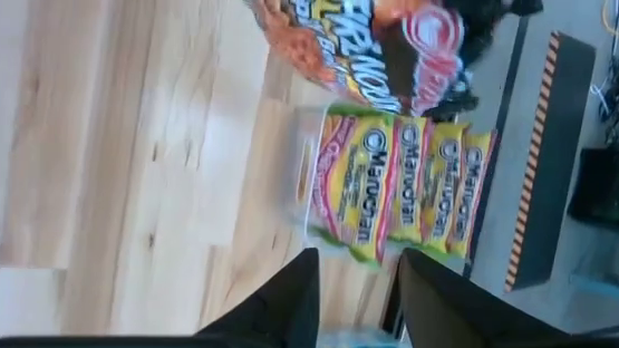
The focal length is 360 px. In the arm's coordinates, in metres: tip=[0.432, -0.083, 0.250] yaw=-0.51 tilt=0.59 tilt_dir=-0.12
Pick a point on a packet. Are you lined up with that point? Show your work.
Packet: at (476, 143)
Where the gripper would land: (191, 188)
Error right in the image ≈ 0.256 m
Error up in the image ≈ 0.042 m
Image right, in the arm's axes = (cos(yaw), sin(yaw)) = (cos(-0.51), sin(-0.51)) = (0.873, -0.488)
Image up, in the arm's axes = (-sin(yaw), cos(yaw)) = (0.488, 0.873)
Move = error right · image right + error up · image up = 0.256 · (0.873, -0.488) + 0.042 · (0.488, 0.873) = (0.244, -0.088) m
Goal = tip + move = (0.432, -0.083) + (0.244, -0.088) = (0.676, -0.171) m
Length of the move = √(0.244² + (-0.088)²) = 0.259 m
Lined up (within 0.02 m)? 0.259 ≥ 0.02, so no
